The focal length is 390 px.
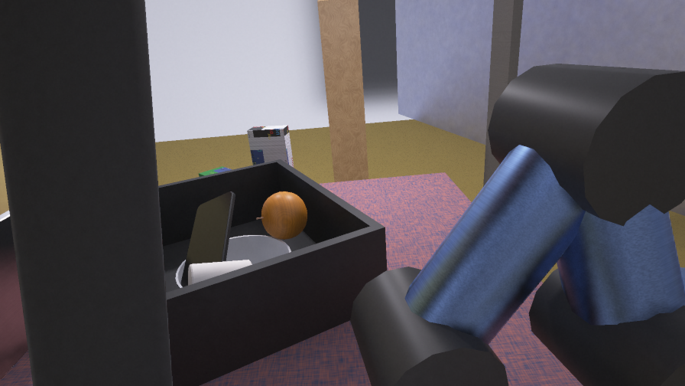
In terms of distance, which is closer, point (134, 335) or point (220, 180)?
point (134, 335)

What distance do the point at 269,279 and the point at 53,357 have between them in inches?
10.36

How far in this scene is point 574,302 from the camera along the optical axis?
25.8 centimetres

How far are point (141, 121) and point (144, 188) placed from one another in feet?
0.109

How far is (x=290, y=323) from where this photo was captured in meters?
0.471

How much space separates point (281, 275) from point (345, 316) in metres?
0.120

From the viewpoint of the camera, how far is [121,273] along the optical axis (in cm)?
18.7

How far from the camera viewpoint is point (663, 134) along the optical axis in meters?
0.209

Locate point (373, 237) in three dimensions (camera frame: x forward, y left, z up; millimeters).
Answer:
(493, -40, -56)

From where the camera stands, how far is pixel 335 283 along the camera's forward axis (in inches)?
19.12

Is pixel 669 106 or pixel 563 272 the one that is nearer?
pixel 669 106

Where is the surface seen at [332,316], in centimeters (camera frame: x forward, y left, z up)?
(49.9, 1.3, -16.0)

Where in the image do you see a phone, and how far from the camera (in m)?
(210, 233), 0.557 m

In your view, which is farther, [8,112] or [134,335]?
[134,335]

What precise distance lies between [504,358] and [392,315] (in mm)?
240

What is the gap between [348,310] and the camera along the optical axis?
509mm

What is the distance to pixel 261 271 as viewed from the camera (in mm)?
431

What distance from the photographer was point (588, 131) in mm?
204
